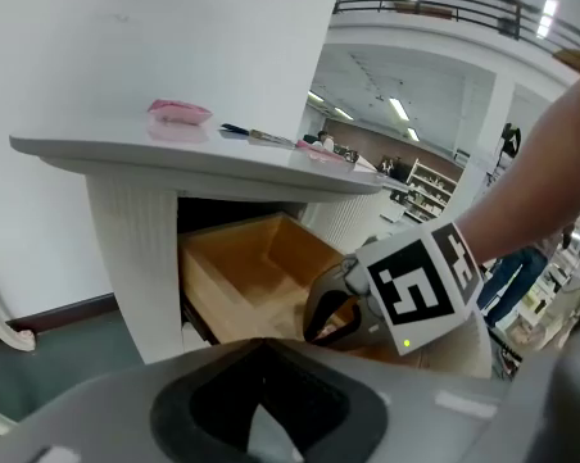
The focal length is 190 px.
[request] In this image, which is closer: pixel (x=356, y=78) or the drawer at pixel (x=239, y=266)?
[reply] Depth-wise, of pixel (x=356, y=78) and the drawer at pixel (x=239, y=266), the nearer is the drawer at pixel (x=239, y=266).
